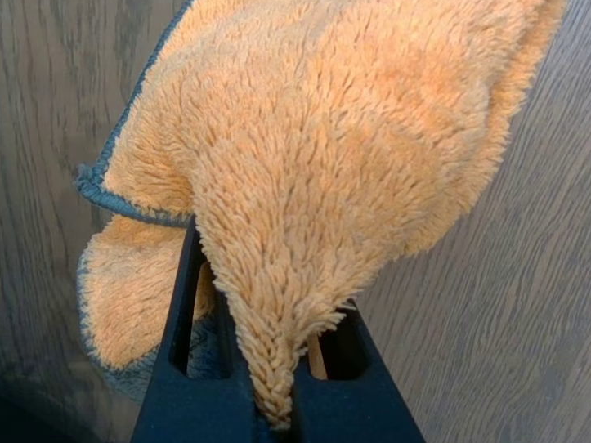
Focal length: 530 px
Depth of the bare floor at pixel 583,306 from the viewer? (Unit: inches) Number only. 19.2
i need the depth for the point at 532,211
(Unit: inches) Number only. 17.4
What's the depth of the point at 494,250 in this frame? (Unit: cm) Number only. 45.4
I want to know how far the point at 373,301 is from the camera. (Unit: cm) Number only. 46.3
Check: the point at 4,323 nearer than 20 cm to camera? No.
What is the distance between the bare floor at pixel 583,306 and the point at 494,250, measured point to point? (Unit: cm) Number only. 10.4
